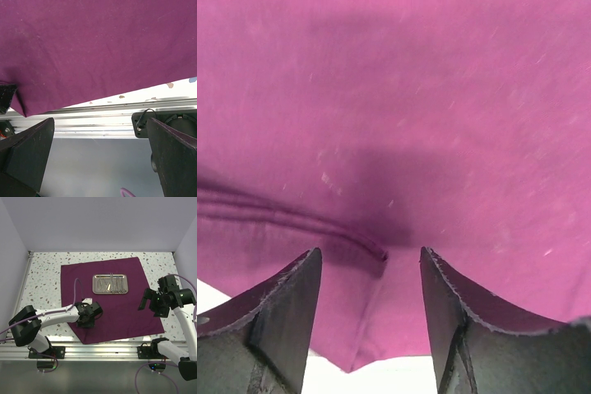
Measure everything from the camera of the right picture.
| the cloth wrap at [450, 122] camera distance | 14.1 centimeters |
| less depth (the spot at pixel [339, 47] vs the spot at pixel [412, 363]) | The spot at pixel [339, 47] |
| range to the spot at pixel [463, 197] | 15.8 centimeters |
| distance camera to the spot at pixel [247, 307] | 8.0 centimeters |
